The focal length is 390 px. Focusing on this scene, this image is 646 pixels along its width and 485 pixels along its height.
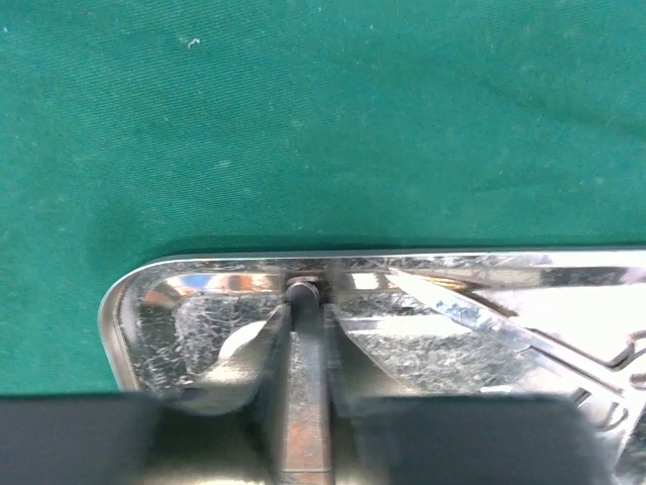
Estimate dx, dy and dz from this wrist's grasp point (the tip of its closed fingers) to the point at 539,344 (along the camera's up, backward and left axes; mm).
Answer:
(-14, -5, -90)

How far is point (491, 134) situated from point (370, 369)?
7.6cm

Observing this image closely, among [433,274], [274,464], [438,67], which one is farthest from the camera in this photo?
[433,274]

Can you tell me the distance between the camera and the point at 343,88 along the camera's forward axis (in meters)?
0.110

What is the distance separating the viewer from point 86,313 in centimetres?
14.7

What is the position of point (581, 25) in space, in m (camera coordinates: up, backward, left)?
(0.057, -0.102, -0.066)

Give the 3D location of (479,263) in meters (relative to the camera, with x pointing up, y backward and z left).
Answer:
(-0.006, -0.134, -0.051)

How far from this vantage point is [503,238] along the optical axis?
131 millimetres

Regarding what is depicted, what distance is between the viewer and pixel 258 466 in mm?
67

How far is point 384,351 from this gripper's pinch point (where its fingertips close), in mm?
35

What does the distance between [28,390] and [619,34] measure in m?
0.244

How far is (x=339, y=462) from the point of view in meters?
0.058

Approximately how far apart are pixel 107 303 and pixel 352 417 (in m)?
0.129

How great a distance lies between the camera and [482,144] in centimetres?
11.6

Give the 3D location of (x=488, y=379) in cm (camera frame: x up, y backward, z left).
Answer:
(-5.5, -16.1, -6.5)

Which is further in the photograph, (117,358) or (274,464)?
(117,358)

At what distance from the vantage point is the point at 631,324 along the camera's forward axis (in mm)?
148

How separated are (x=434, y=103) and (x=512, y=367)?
0.363 ft

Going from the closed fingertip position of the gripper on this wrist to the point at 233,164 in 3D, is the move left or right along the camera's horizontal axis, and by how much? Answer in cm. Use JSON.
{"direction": "left", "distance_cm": 2.1}

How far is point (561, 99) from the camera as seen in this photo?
110 mm

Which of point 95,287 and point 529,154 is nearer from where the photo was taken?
point 529,154

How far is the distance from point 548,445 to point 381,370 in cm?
5.8

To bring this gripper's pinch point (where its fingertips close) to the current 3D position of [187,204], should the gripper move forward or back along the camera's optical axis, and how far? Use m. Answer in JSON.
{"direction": "back", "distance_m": 0.022}

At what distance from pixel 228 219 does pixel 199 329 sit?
0.049 m

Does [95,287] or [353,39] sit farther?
[95,287]

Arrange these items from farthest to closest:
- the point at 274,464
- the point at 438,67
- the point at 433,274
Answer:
the point at 433,274 → the point at 438,67 → the point at 274,464

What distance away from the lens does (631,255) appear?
0.430 ft
